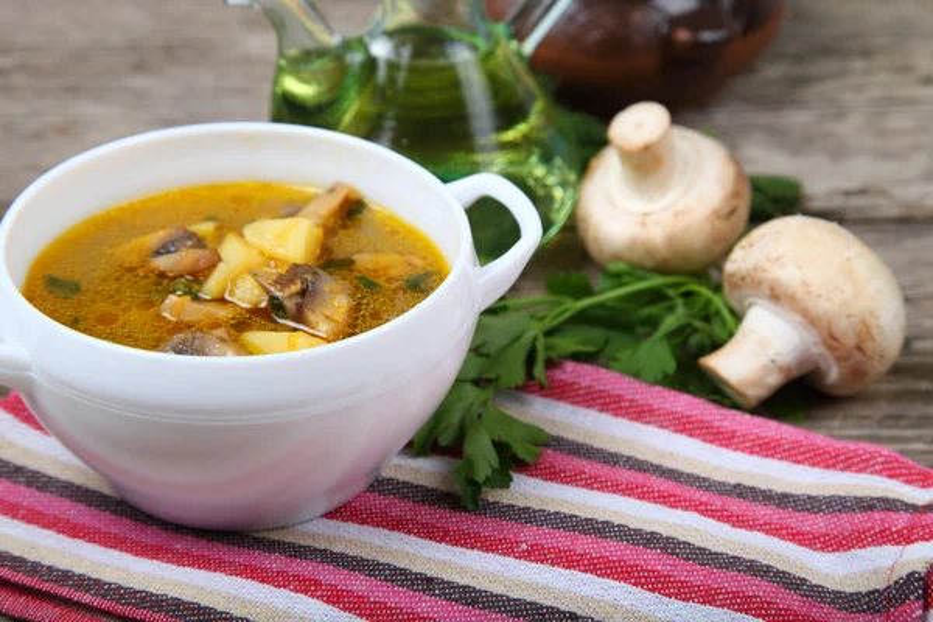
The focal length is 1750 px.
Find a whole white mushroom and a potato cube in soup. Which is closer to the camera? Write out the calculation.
Whole white mushroom: at (807, 311), depth ≈ 48.7 cm
Potato cube in soup: at (279, 342), depth ≈ 41.5 cm
Comparison: 41.5 < 48.7
Closer: potato cube in soup
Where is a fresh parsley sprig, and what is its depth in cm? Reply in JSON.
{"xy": [571, 330], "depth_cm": 51.7}
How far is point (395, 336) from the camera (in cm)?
39.8
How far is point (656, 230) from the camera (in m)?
0.538
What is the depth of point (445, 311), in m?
0.410
